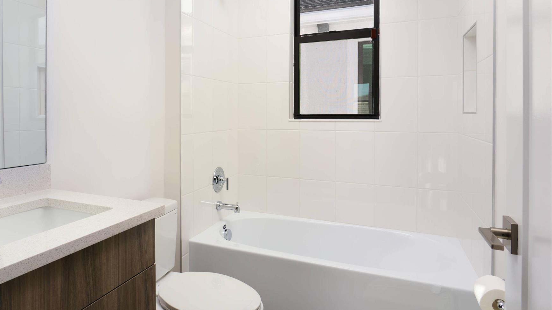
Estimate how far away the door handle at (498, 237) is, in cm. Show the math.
Endpoints: (478, 230), (518, 230)
Real span ≈ 8.7 cm
Span in pixels = 518 − 478 = 40 px
Focal length ≈ 340 px
Distance from the camera = focal length × real span ÷ span in pixels = 340 × 8.7 ÷ 40 = 73.9 cm
